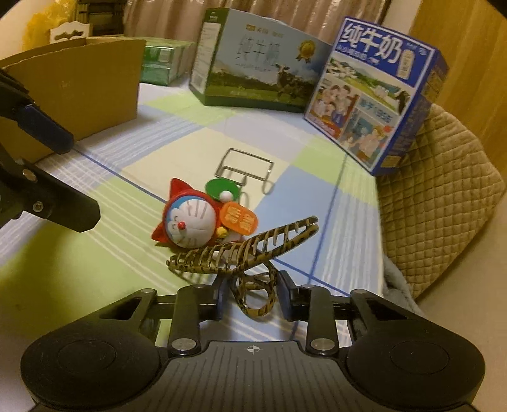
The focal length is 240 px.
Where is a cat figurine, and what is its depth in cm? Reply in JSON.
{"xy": [190, 221], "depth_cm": 15.5}
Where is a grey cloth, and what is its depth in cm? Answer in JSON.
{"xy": [395, 289], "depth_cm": 53.5}
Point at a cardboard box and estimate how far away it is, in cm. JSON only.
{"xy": [381, 82], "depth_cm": 33.2}
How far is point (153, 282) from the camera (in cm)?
15.3
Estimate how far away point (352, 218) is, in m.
0.280
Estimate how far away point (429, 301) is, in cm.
60.8
